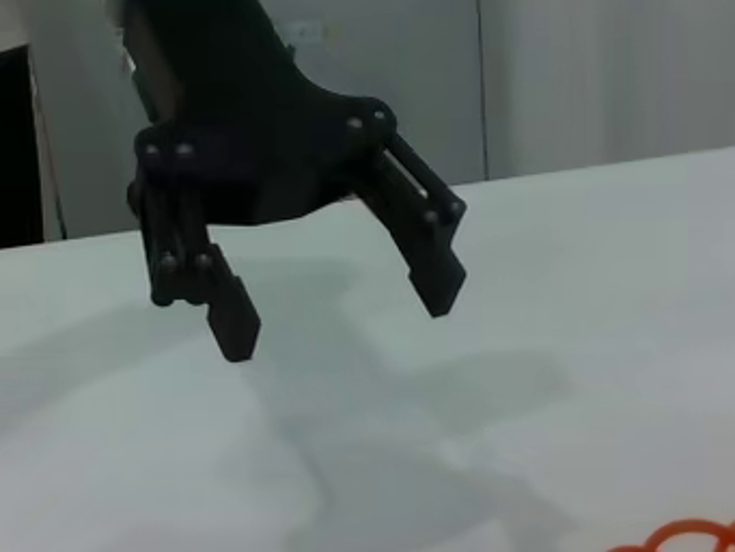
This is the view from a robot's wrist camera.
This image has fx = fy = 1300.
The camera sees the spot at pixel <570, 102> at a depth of 62 in.
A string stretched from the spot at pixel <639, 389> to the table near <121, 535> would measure 9 in.
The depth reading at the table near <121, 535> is 20 in.
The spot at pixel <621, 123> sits 57 in from the camera.
